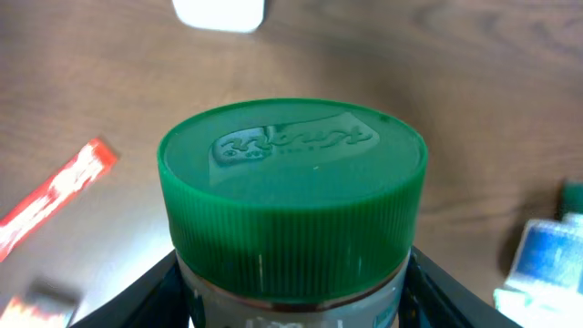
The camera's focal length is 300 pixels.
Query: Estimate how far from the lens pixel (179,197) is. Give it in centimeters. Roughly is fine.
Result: ~6cm
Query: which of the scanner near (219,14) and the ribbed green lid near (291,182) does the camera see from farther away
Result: The scanner
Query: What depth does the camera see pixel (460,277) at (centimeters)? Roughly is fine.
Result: ~36cm
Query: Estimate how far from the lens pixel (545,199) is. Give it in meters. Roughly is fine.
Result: ~0.38m
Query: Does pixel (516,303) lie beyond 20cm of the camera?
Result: Yep
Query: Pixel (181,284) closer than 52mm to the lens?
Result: Nope
